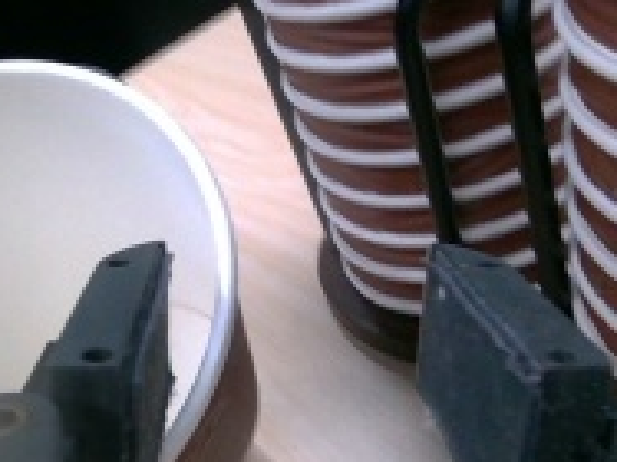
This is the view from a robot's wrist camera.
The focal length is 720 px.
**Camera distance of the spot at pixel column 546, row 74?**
15cm.

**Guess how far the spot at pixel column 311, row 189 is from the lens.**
26cm.

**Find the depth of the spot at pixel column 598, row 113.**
13cm.

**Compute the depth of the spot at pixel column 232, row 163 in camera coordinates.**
37cm.

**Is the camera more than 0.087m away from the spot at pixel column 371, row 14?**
Yes.

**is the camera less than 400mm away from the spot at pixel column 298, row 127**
Yes.

